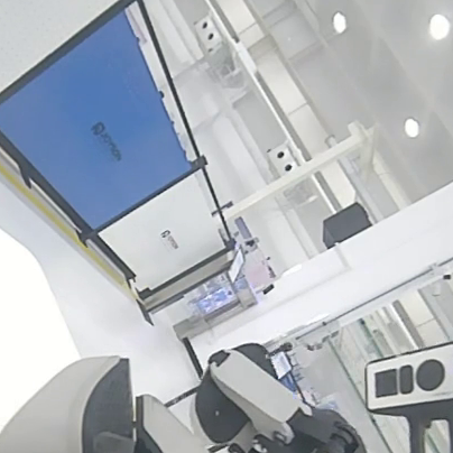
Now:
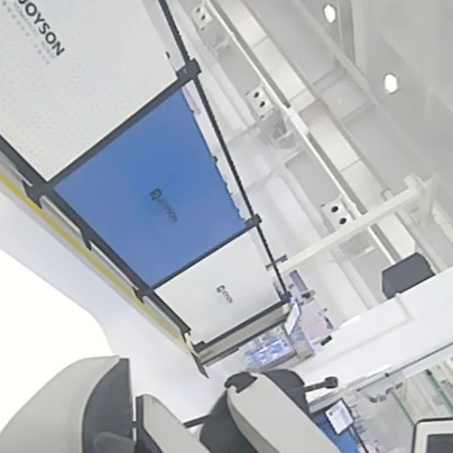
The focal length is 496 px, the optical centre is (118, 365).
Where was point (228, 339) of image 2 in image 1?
[173, 286]
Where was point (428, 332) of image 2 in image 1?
[364, 282]
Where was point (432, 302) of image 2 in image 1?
[368, 252]
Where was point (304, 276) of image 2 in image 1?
[249, 223]
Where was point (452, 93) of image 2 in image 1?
[397, 38]
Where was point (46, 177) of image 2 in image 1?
out of view
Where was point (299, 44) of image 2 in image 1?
out of view
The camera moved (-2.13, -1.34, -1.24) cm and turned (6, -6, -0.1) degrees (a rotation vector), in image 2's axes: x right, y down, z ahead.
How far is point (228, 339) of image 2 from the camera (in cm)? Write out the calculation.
In image 1: (173, 286)
Lens distortion: small
With the camera's turn undone = (173, 286) rotated by (-6, 6, 0.1) degrees = (226, 338)
Shift in x = 226 − 228 = -2 px, too small to triangulate
Estimated depth ≈ 352.5 cm
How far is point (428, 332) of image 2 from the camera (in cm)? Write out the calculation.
In image 1: (364, 282)
Lens distortion: small
With the camera's turn undone = (364, 282) rotated by (-6, 6, 0.1) degrees = (429, 332)
Shift in x = 429 − 428 = 1 px, too small to triangulate
Estimated depth ≈ 283.0 cm
